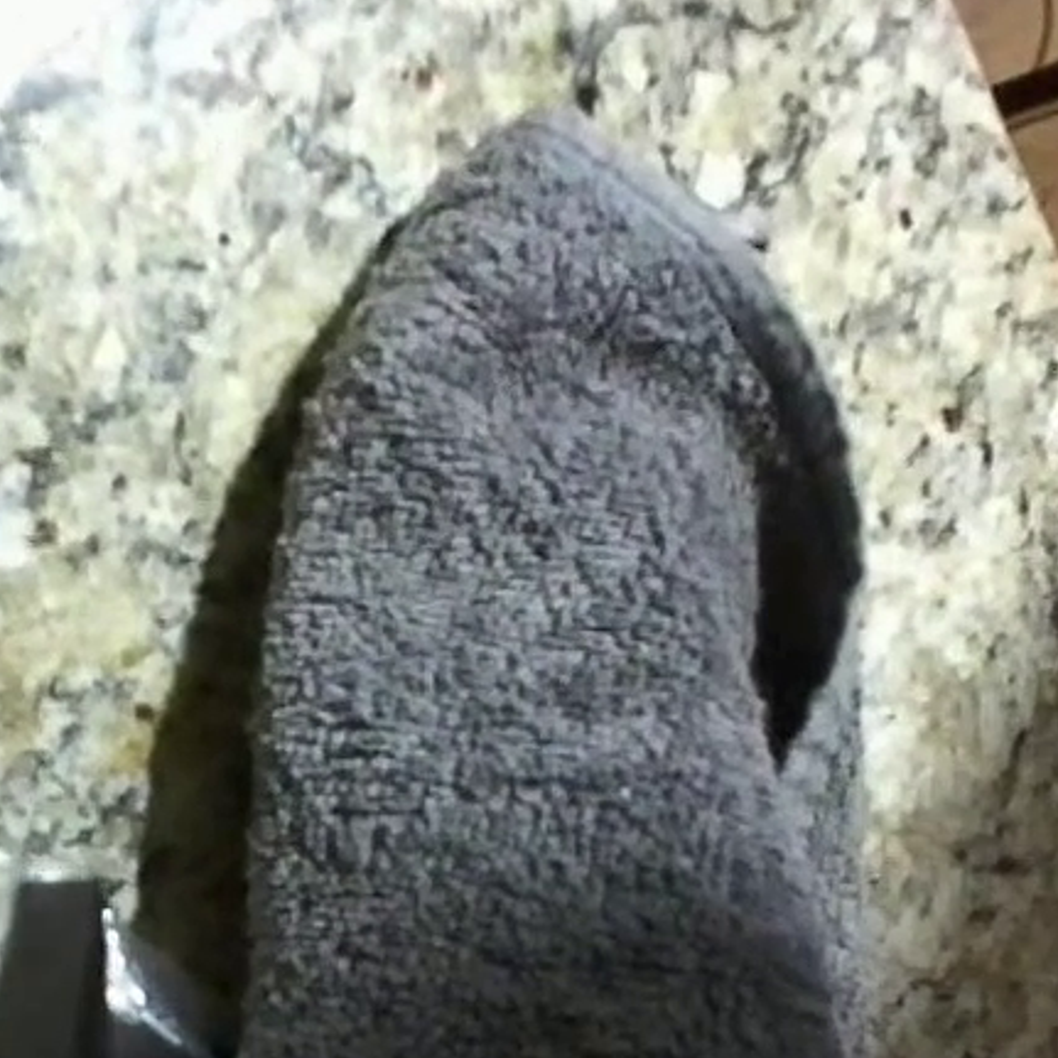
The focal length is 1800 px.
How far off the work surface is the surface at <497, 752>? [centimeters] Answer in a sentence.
Its height is 4.6 cm.
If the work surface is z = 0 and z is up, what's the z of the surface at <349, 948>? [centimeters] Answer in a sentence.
It's 4.6 cm up.
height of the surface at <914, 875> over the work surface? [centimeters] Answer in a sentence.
It's 0.0 cm up.
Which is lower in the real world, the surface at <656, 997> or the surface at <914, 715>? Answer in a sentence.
The surface at <914, 715> is lower.
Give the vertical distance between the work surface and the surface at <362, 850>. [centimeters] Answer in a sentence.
Its height is 4.2 cm.
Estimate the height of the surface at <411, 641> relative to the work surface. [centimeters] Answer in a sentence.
Its height is 3.5 cm.
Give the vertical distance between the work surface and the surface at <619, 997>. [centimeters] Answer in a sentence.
It's 6.6 cm up.
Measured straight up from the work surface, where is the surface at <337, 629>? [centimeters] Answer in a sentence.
It's 2.9 cm up.
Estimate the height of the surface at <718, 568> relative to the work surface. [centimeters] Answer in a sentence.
It's 4.2 cm up.
